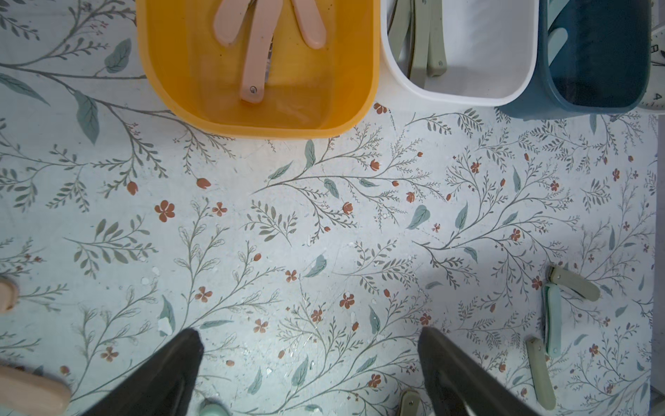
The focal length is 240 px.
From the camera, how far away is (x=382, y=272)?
273 mm

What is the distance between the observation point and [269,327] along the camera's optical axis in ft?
0.765

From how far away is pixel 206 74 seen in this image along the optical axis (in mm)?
203

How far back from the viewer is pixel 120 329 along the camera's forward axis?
19.4 cm

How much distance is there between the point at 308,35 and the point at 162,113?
0.488ft

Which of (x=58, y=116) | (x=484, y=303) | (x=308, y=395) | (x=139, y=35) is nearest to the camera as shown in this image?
(x=139, y=35)

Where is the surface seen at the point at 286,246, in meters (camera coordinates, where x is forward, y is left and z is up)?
(0.234, 0.047, -0.036)

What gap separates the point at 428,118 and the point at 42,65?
0.357 m

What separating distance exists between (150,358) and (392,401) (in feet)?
0.988

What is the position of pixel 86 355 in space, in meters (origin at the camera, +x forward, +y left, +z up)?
(0.187, 0.211, -0.119)

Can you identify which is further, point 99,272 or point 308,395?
point 308,395

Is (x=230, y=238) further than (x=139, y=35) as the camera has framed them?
Yes

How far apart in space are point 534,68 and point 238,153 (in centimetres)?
30.2

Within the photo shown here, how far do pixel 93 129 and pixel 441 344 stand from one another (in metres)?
0.276

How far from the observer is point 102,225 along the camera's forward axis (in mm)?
186

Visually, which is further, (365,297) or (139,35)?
(365,297)

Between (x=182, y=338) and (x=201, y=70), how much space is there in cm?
20.9

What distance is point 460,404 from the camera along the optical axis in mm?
82

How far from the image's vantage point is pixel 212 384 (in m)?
0.219

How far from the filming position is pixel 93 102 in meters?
0.180

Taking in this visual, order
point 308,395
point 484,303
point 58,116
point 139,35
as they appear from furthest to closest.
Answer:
point 484,303 > point 308,395 > point 58,116 > point 139,35

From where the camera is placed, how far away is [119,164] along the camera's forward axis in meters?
0.188

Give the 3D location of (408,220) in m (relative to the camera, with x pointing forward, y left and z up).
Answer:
(0.279, -0.086, -0.014)
